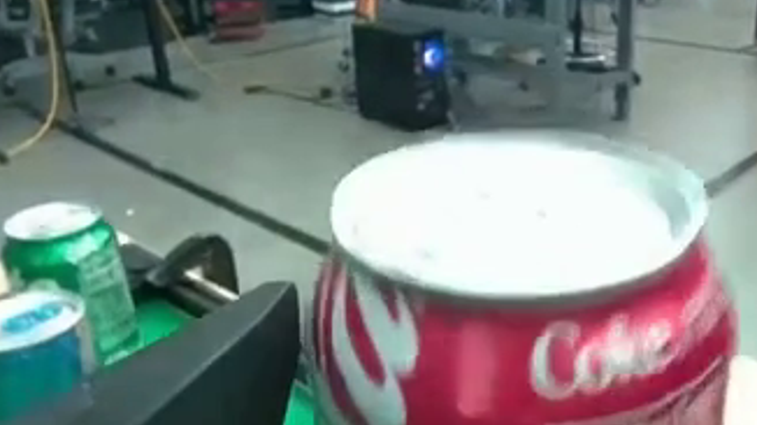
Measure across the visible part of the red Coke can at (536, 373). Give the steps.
True size: about 5.6 cm
Edge pixels: (312, 373), (727, 373)
Size in pixels = 727 - 312 = 415 px
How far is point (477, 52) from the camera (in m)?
3.84
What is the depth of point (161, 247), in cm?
249.5
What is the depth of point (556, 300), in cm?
8.9
